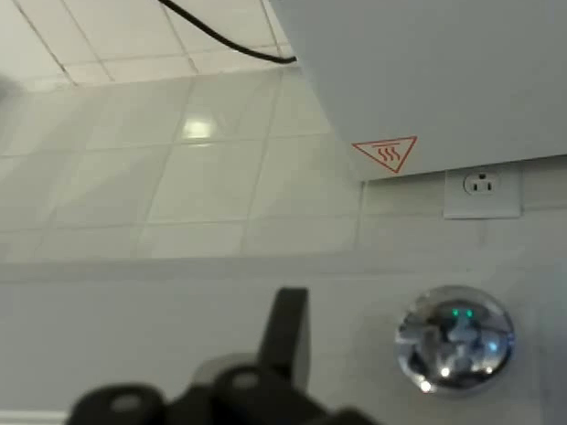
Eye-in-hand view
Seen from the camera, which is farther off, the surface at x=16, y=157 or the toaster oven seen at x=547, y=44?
the surface at x=16, y=157
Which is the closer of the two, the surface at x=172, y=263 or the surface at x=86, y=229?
the surface at x=172, y=263
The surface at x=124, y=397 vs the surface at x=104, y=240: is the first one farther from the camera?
no
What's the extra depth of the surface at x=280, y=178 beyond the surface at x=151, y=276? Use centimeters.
46.8 centimeters
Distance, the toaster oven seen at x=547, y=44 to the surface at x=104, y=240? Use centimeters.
47.1 centimeters
